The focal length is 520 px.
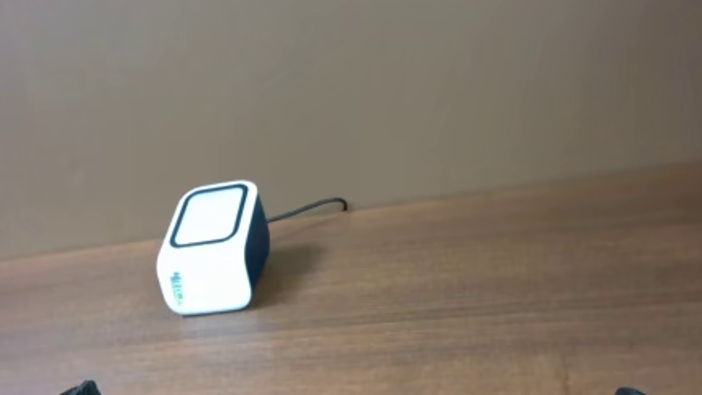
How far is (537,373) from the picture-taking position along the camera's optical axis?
341mm

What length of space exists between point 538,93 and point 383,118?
0.17 m

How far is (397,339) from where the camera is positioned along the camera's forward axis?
1.328 feet

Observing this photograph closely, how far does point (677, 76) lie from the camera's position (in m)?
0.54

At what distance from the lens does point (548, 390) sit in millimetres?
324

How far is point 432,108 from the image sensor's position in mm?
588

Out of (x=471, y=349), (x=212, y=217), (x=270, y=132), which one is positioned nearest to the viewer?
(x=471, y=349)

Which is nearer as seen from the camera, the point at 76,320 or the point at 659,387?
the point at 659,387

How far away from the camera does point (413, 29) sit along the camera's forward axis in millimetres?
555

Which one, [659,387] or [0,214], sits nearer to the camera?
[659,387]

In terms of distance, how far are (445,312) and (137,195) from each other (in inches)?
17.74

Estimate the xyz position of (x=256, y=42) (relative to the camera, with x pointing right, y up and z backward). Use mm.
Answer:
(-104, 170, -581)

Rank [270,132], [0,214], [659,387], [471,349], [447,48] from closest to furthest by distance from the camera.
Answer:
[659,387], [471,349], [447,48], [270,132], [0,214]

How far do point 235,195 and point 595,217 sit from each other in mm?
363

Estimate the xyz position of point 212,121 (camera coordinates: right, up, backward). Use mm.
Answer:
(-164, 90, -627)

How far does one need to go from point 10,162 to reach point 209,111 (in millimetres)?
292

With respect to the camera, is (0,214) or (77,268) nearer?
(77,268)

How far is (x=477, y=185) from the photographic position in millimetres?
620

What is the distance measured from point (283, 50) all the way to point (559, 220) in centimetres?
34.4

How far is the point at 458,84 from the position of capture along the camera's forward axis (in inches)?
22.58

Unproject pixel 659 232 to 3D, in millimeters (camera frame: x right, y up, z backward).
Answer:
(278, -31, -464)

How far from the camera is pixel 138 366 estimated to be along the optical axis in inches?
17.46

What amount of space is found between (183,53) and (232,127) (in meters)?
0.10
